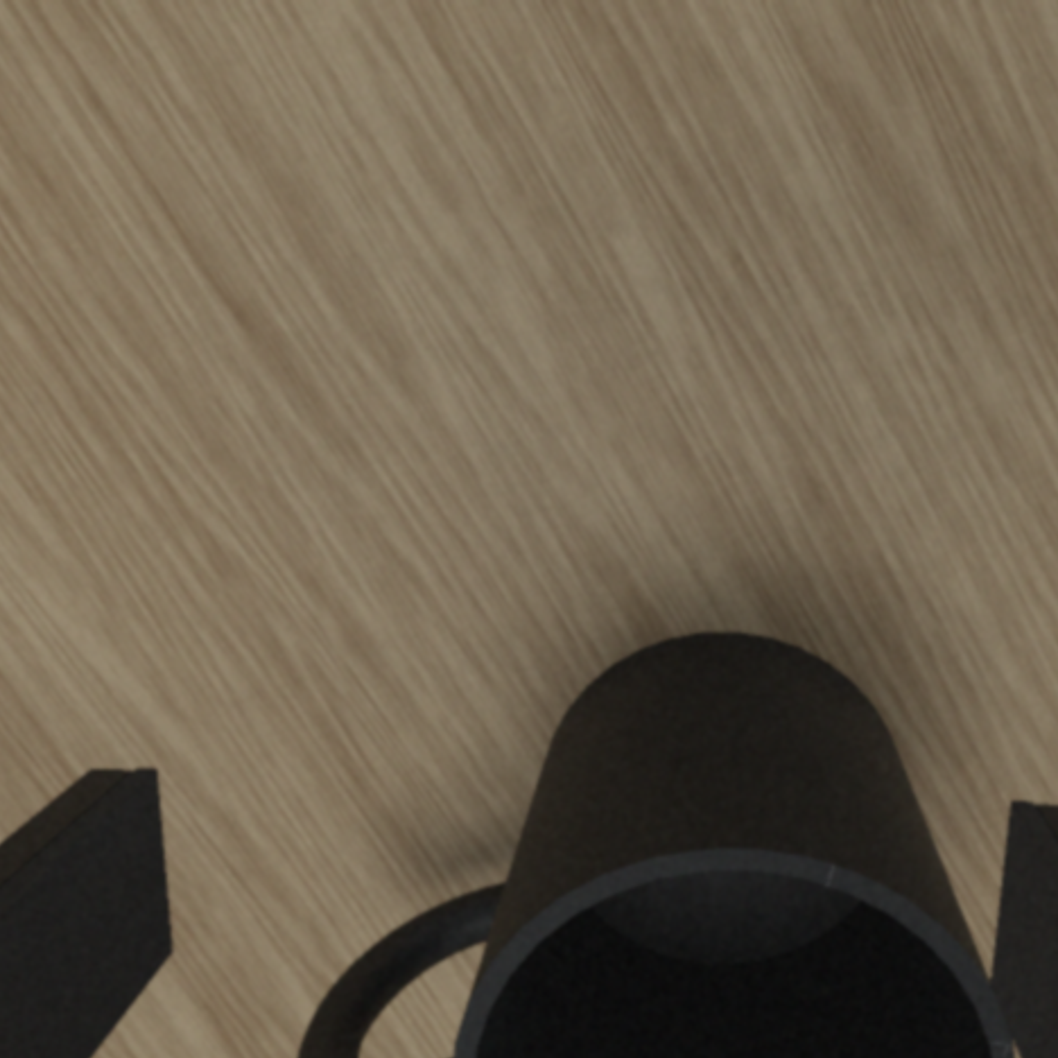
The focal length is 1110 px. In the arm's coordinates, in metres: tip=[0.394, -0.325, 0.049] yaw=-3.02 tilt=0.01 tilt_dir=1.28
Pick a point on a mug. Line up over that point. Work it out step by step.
Mug: pixel (708, 943)
Spot straight below the gripper: (638, 586)
Gap right in the picture ~ 0.017 m
Gap up in the picture ~ -0.077 m
Picture right, in the arm's axes = (cos(yaw), sin(yaw)) = (cos(-3.02), sin(-3.02)) = (-0.993, -0.121)
Picture up, in the arm's axes = (-sin(yaw), cos(yaw)) = (0.121, -0.993)
Move = gap right * picture right + gap up * picture up = 0.017 * (-0.993, -0.121) + (-0.077) * (0.121, -0.993) = (-0.026, 0.074) m
Goal = tip + move = (0.394, -0.325) + (-0.026, 0.074) = (0.368, -0.251) m
Length of the move = sqrt((-0.026)**2 + 0.074**2) = 0.078 m
Lined up before the move (within 0.02 m)? 0.078 >= 0.02, so no
